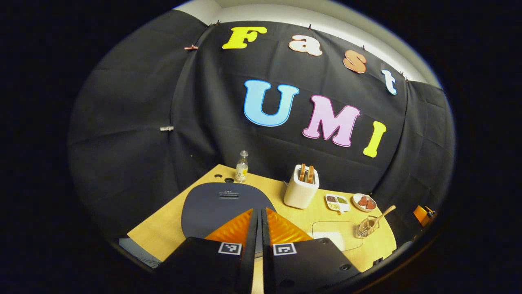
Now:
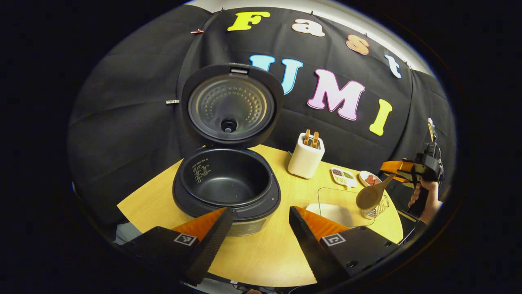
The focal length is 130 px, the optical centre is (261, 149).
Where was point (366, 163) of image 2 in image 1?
[360, 185]
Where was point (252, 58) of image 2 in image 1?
[247, 83]
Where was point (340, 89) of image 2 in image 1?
[335, 115]
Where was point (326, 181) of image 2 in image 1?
[321, 210]
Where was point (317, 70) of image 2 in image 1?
[313, 96]
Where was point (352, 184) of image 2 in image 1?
[345, 208]
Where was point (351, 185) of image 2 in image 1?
[344, 210]
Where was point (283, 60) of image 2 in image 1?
[279, 86]
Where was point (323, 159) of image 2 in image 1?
[318, 189]
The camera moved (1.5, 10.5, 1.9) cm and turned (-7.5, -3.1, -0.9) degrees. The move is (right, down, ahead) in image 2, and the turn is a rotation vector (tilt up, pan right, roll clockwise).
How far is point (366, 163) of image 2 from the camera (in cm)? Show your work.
Match in image 1: (360, 185)
Lens distortion: too large to triangulate
Depth by eye ≈ 74.8 cm
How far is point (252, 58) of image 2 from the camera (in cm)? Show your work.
Match in image 1: (247, 83)
Lens distortion: too large to triangulate
Depth by eye ≈ 63.5 cm
